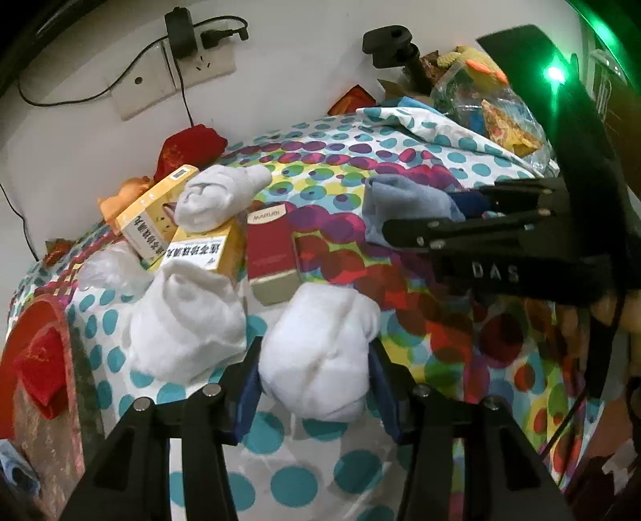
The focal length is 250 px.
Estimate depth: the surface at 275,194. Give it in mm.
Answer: approx. 221 mm
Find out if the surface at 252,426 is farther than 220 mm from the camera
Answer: no
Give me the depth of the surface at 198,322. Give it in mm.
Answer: approx. 103 mm
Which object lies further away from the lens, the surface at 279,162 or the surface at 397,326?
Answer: the surface at 279,162
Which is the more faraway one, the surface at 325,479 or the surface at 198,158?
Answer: the surface at 198,158
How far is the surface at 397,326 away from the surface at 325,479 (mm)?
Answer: approx. 93 mm
